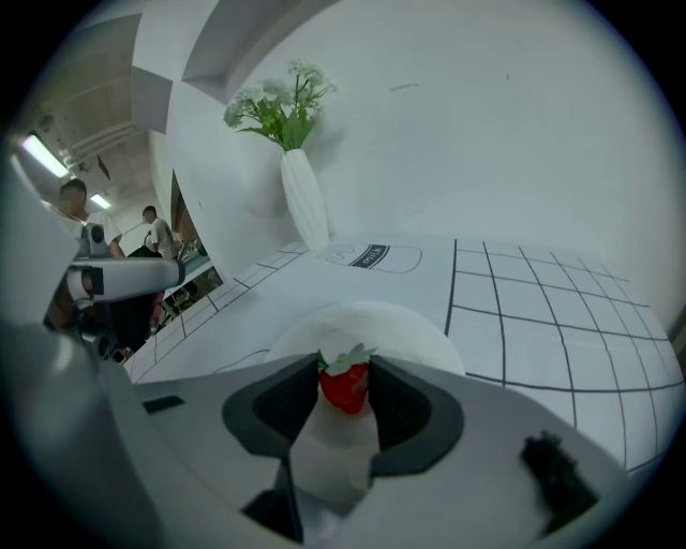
Does this frame include the red strawberry? Yes or no?
yes
At what distance from the camera does pixel <363, 152> appear? Answer in metres.
Roughly 0.280 metres from the viewpoint.
Find a white plate and give the pixel.
<396, 322>
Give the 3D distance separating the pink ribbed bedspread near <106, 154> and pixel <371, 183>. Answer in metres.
The camera can't see the pink ribbed bedspread from here.
